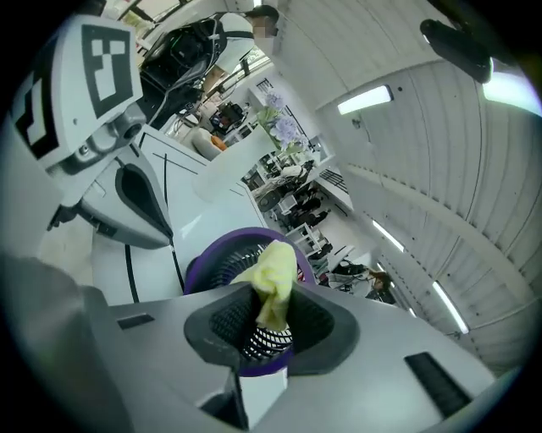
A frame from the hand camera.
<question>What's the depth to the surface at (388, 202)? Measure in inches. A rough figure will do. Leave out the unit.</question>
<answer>98</answer>
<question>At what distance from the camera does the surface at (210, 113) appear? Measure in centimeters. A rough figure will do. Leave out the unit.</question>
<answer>239</answer>
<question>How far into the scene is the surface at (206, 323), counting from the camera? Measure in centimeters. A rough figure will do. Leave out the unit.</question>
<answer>5</answer>
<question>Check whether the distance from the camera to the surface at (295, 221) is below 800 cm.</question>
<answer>yes</answer>
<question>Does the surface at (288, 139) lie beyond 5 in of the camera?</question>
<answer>yes</answer>
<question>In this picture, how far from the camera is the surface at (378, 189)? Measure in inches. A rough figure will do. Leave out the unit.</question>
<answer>104</answer>
